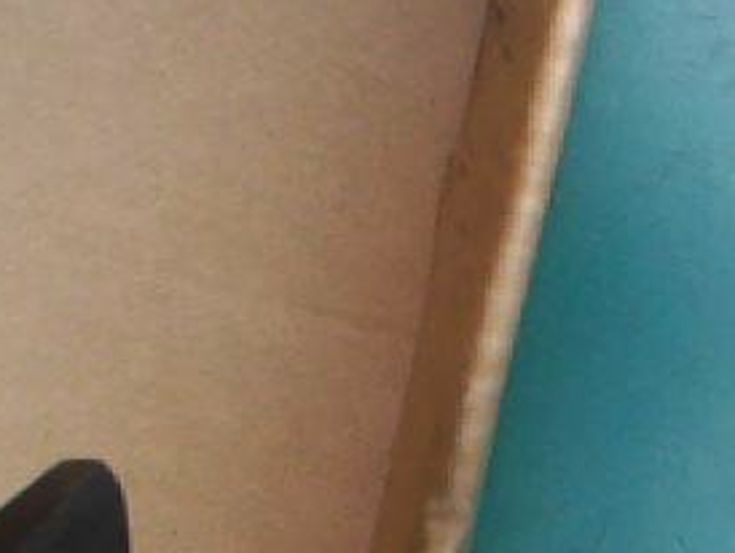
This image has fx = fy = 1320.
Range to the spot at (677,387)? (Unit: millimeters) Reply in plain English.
The spot at (677,387) is at a depth of 224 mm.
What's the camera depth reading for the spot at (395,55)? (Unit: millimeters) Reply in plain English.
The spot at (395,55) lies at roughly 222 mm from the camera.
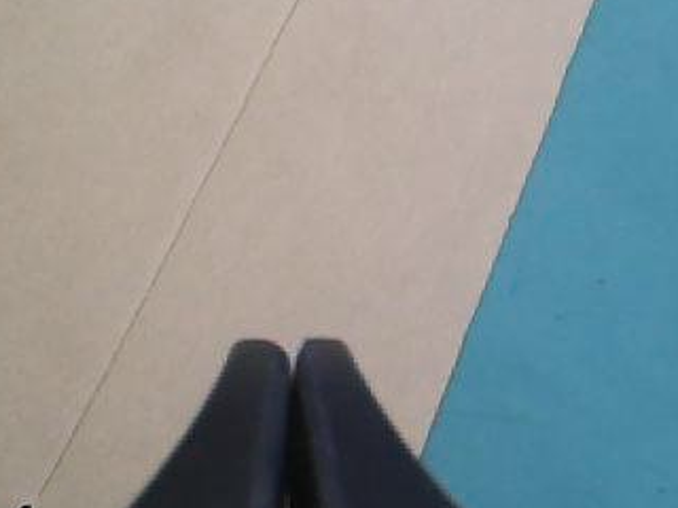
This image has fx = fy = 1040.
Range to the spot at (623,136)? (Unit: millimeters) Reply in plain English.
The spot at (623,136) is at a depth of 370 mm.
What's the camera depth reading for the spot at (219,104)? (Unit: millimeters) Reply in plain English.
The spot at (219,104) lies at roughly 360 mm from the camera.
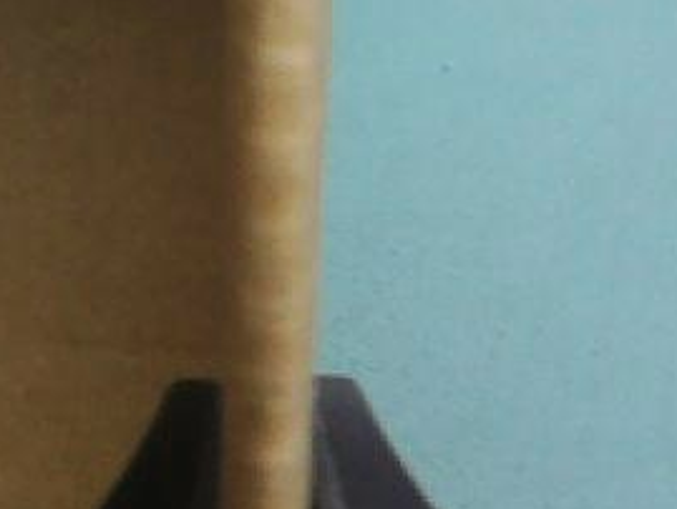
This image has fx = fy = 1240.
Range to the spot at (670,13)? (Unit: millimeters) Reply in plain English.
The spot at (670,13) is at a depth of 567 mm.
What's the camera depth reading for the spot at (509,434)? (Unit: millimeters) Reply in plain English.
The spot at (509,434) lies at roughly 485 mm from the camera.
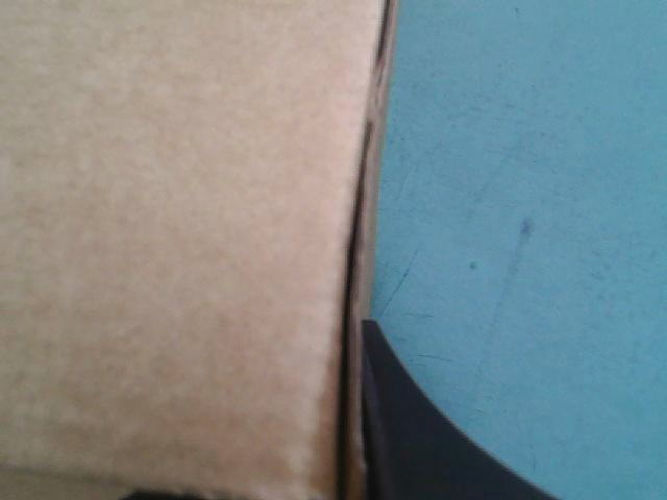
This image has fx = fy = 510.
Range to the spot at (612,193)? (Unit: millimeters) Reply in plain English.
The spot at (612,193) is at a depth of 291 mm.
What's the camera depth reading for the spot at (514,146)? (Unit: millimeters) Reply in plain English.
The spot at (514,146) lies at roughly 302 mm from the camera.
